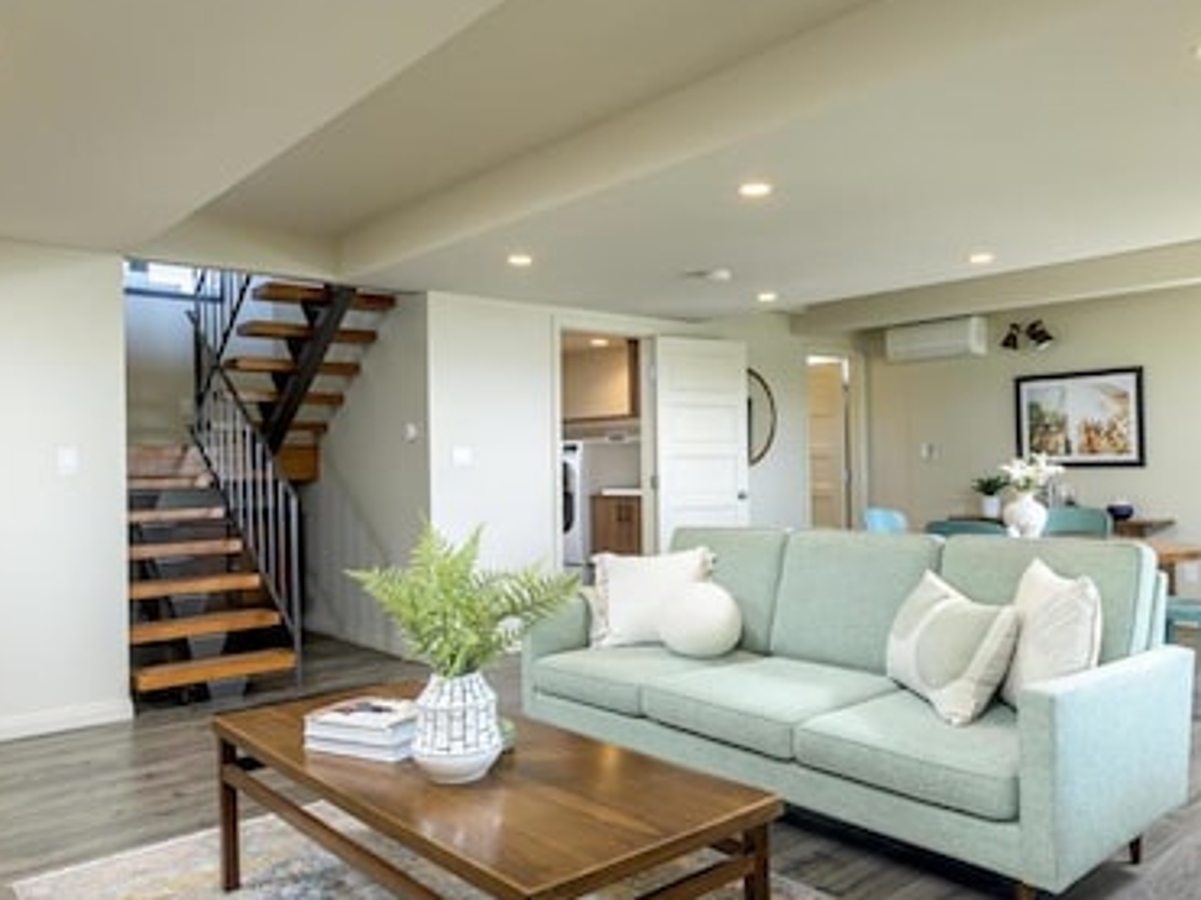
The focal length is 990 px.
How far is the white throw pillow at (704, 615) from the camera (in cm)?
357.6
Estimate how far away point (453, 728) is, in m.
2.15
